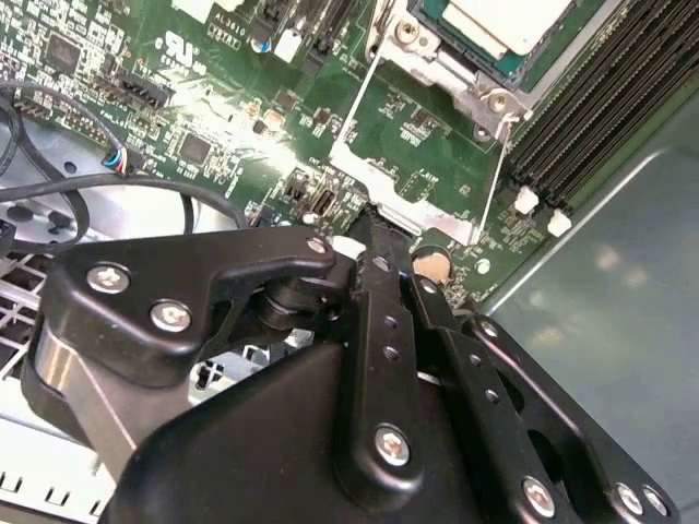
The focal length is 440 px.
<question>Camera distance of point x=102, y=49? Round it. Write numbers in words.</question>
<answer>seventeen centimetres</answer>
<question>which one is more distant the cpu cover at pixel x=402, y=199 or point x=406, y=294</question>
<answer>the cpu cover at pixel x=402, y=199</answer>
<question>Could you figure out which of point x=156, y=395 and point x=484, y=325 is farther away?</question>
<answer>point x=484, y=325</answer>
